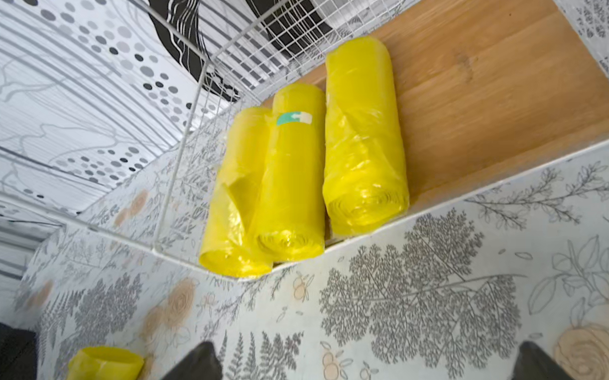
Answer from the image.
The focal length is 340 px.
farther object (point (326,291) | point (43,193)): point (43,193)
depth of point (494,139) (centimetres): 18.9
range offset point (311,26) behind point (364,62) (centimetres): 18.6
point (499,235) distance from lens (centimetres): 17.9
3D distance between point (311,26) and point (177,332) (centimetres): 34.7
point (177,332) camera distance (centimetres): 34.4
point (43,193) to point (326,291) straight line (centimetres): 64.5
